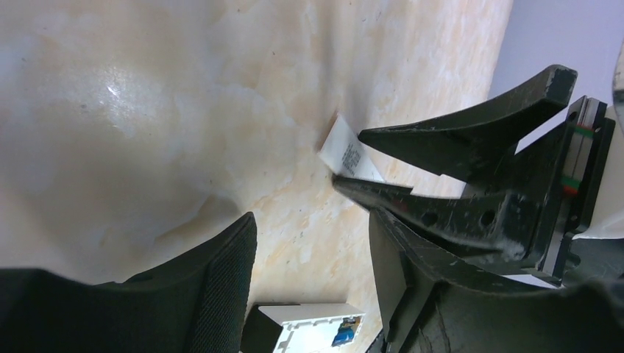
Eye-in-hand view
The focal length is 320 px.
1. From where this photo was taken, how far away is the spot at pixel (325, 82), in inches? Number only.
7.0
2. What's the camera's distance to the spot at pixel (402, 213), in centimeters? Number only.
16.5
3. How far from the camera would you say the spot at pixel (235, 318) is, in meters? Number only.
0.104
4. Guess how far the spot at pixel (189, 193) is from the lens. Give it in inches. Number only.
5.0
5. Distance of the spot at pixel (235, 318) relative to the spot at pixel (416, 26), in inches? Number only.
9.8
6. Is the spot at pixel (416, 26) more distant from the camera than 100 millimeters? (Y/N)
Y
